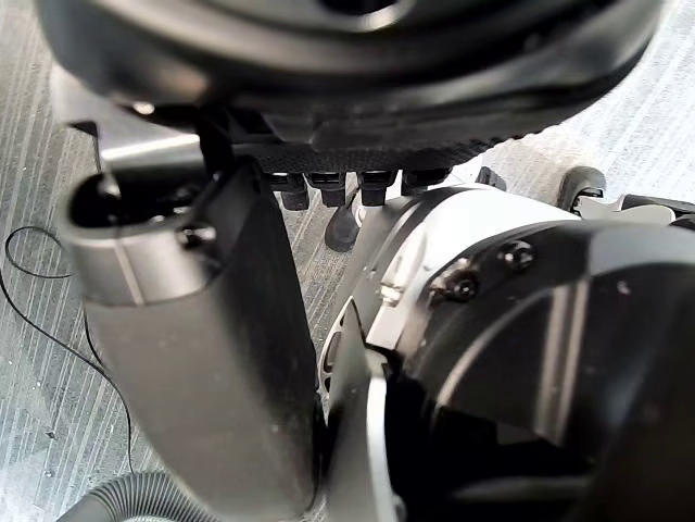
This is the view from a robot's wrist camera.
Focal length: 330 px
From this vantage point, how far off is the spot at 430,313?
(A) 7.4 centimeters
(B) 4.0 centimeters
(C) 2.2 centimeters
A
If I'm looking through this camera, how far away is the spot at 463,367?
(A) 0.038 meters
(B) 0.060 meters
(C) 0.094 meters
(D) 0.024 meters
B
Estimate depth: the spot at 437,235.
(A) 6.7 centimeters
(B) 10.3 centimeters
B
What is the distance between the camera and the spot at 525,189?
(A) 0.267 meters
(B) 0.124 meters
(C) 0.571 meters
C
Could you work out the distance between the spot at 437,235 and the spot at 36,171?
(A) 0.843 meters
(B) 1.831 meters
A
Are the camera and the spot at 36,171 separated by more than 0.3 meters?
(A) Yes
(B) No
A
